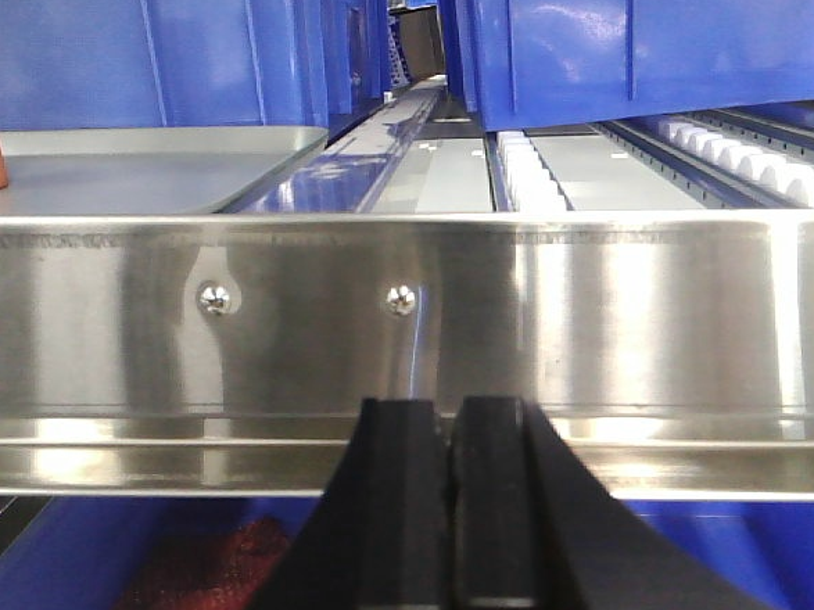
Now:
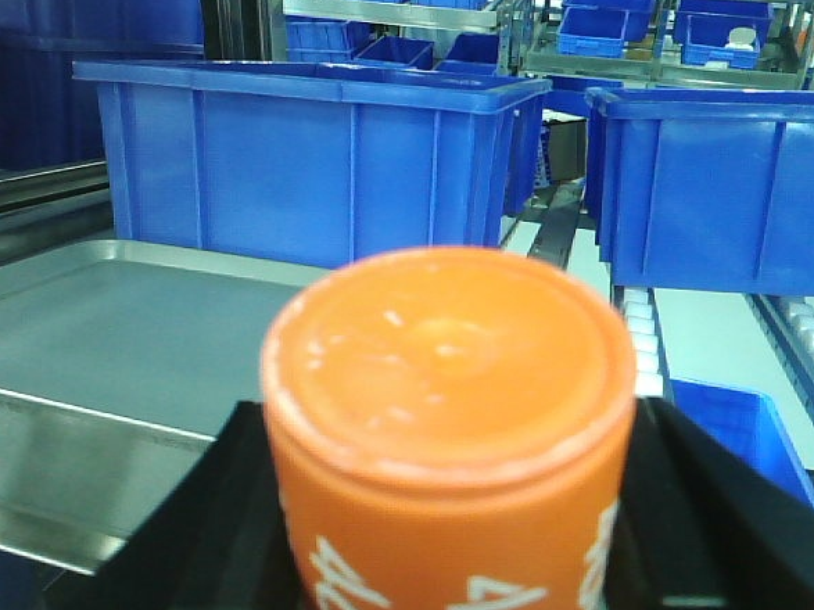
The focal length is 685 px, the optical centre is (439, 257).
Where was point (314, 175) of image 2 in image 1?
[94, 6]
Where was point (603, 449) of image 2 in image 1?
moved
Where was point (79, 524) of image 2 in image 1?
out of view
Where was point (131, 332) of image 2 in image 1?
out of view
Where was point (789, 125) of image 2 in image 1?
out of view
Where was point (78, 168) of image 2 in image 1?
out of view
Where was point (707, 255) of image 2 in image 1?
[578, 81]
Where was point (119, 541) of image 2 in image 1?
out of view
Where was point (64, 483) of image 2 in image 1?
out of view
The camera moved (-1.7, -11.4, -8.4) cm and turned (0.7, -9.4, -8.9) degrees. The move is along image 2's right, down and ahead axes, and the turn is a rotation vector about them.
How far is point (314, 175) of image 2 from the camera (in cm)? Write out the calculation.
Match in image 1: (94, 6)
Lens distortion: small
With the camera's turn undone = (94, 6) rotated by (-0.7, 9.4, 8.9) degrees = (264, -9)
Parallax in y = -9 - 175 = -184 px
Pixels from centre = -9 - 257 = -266 px
Depth = (focal length * move down - pixels from centre * move ahead) / parallax = (685 * (-11.4) - (-266) * (-8.4)) / (-184) = (-7809 - 2234.4) / (-184) = -10043.4 / (-184) = 54.6 cm
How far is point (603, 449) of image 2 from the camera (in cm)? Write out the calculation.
Match in image 1: it moved, so can't triangulate
Depth by eye: about 7.6 cm
